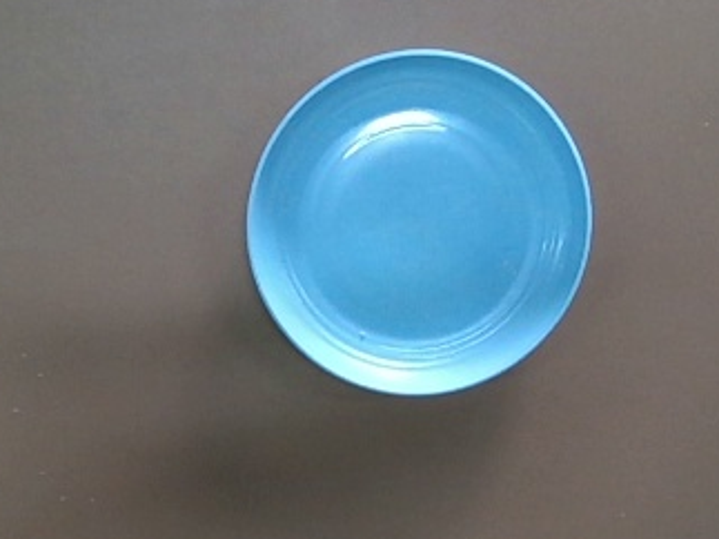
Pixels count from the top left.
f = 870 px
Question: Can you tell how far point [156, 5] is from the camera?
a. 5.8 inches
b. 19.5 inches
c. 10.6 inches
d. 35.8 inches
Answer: b.

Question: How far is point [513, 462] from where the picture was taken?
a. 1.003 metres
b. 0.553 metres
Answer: b.

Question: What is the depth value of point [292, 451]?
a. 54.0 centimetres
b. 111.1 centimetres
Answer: a.

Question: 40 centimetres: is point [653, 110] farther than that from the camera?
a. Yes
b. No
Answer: a.

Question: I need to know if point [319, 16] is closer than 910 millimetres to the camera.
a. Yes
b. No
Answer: a.

